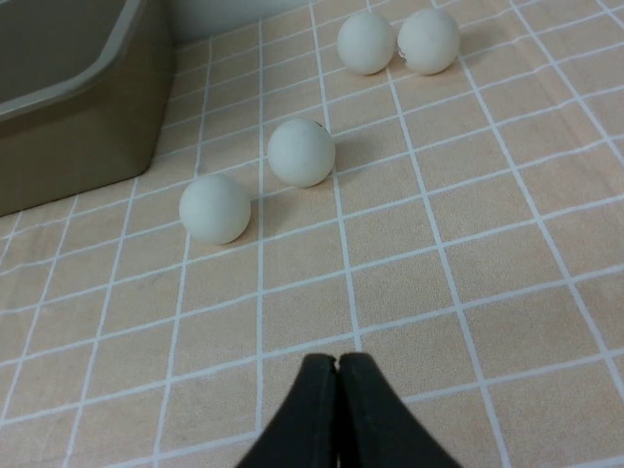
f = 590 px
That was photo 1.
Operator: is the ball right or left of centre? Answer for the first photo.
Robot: left
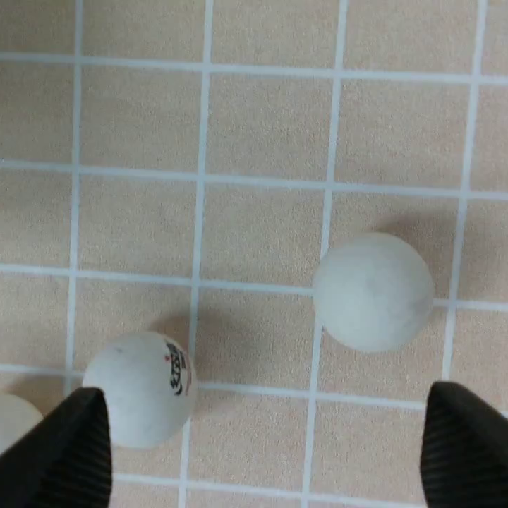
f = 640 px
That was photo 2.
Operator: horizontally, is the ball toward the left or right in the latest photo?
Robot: right
